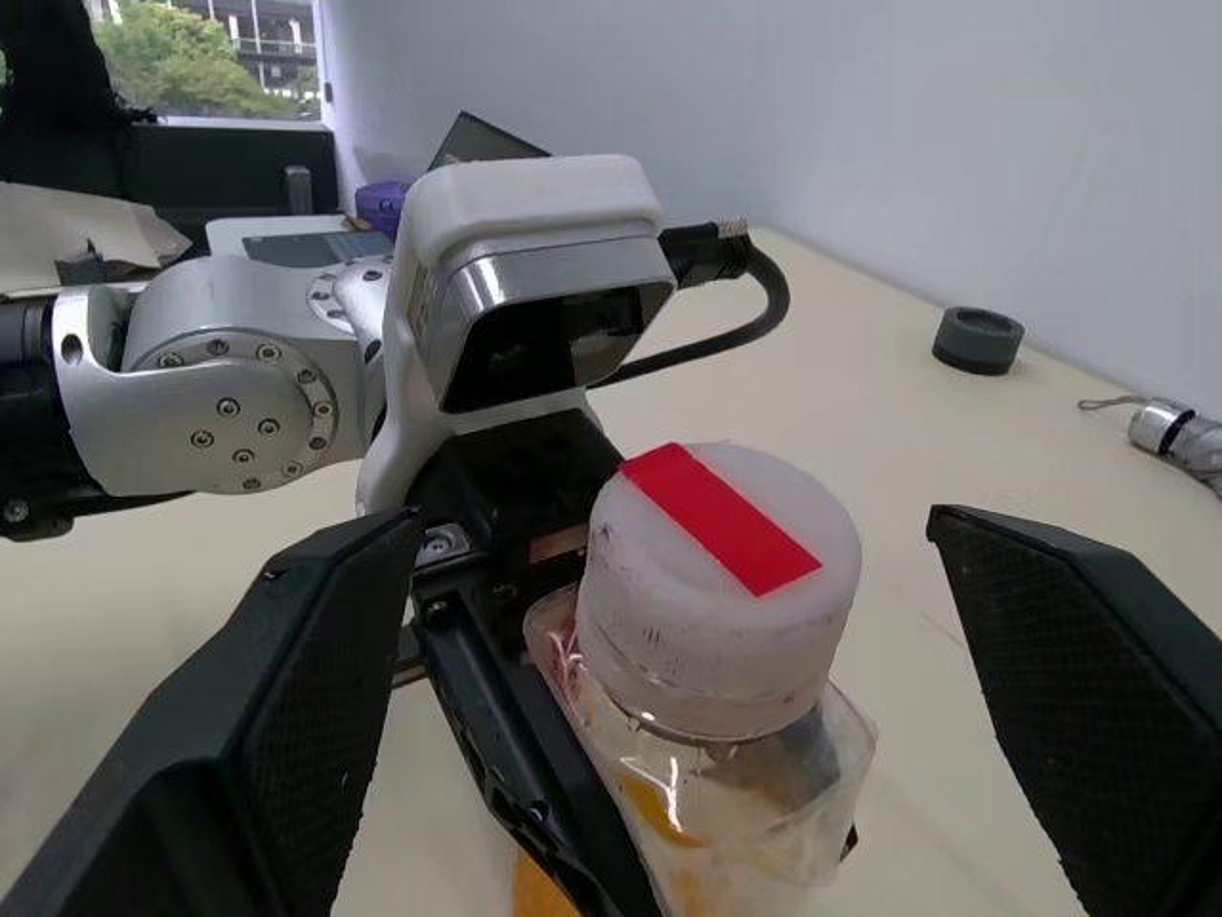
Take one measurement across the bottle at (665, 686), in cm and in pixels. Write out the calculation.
Real size ≈ 4.4 cm
Endpoints: (555, 695), (827, 673)
Size in the image = sqrt((827 - 555)^2 + (695 - 673)^2) = 273 px
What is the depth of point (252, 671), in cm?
6.3
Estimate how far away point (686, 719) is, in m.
0.11
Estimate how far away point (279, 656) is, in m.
0.06
